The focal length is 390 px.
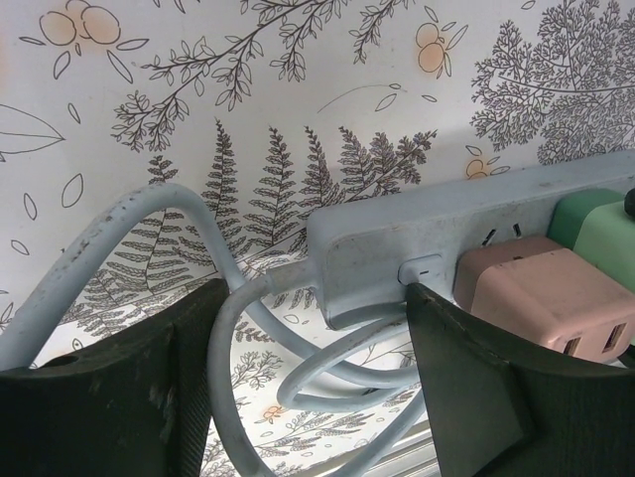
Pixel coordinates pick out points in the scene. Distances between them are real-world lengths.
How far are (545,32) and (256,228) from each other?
0.13 m

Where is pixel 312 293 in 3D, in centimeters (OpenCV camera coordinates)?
(-0.1, 2.4, 17.2)

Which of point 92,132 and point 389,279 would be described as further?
point 389,279

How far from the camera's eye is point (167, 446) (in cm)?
8.7

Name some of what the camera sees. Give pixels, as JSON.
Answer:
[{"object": "looped pale blue cable", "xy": [129, 215]}]

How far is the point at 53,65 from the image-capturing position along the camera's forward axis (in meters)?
0.11

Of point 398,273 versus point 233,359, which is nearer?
point 398,273

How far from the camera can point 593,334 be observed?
119 mm

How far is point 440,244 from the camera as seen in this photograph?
143mm

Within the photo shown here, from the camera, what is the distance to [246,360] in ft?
0.59

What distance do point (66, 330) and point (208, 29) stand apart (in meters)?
0.12

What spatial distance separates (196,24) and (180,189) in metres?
0.05

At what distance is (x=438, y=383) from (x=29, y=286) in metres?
0.14

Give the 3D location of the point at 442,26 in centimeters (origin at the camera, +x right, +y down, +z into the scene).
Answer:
(4.5, -7.4, 13.4)

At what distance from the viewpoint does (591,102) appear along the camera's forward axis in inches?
6.70

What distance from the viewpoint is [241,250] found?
0.498 feet

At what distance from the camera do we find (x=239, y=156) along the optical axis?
0.440 feet

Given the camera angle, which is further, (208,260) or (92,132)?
(208,260)
